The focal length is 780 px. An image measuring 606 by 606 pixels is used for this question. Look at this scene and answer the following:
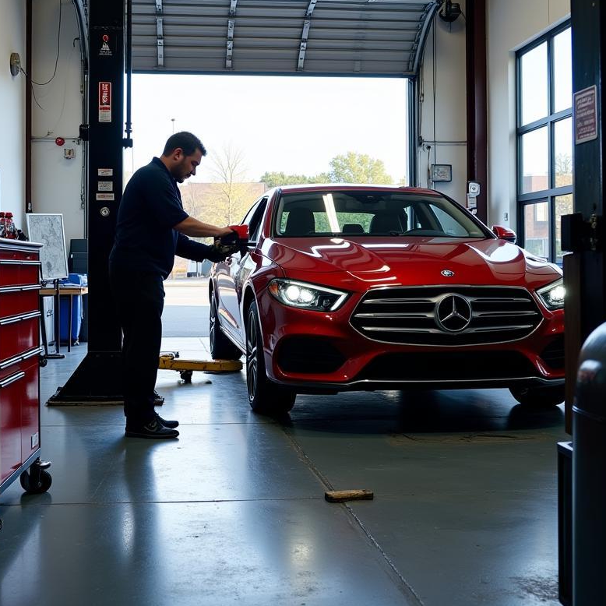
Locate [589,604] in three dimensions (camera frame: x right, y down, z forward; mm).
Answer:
(532, 561, 1509)

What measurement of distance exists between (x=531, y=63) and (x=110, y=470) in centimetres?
956

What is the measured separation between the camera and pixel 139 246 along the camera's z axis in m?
4.25

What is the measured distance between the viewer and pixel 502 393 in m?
5.70

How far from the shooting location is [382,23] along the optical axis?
12.2 meters

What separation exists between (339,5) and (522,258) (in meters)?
8.32

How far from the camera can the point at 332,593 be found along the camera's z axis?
2195 millimetres

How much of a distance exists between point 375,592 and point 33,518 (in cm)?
135

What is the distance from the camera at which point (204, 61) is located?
40.5 ft

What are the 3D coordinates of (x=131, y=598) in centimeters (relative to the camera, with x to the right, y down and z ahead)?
(-47, 81, 215)

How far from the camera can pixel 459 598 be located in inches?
85.8

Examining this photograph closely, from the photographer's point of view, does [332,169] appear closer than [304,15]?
No

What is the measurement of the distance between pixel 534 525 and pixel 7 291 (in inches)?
79.9

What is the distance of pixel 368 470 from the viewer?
3.51 metres

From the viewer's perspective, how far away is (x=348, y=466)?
359 cm

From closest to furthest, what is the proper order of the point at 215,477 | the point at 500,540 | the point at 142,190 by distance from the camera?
the point at 500,540
the point at 215,477
the point at 142,190

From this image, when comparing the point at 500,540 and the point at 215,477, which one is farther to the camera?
the point at 215,477

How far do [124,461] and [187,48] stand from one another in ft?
32.1

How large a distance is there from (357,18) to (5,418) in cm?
1076

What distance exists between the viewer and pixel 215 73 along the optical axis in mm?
12515

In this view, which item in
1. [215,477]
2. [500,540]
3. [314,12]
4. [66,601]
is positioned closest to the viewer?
[66,601]

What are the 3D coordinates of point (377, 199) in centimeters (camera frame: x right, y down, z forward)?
(51, -72, 543)

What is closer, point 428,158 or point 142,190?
point 142,190
